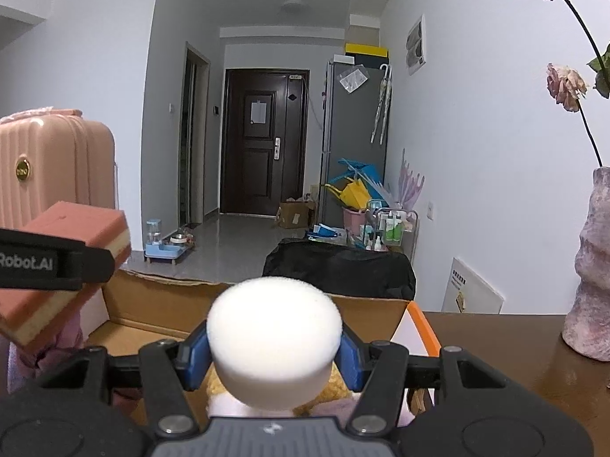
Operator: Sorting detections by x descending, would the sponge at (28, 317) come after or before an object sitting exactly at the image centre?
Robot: After
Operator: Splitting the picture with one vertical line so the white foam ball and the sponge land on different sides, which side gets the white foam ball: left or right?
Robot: Right
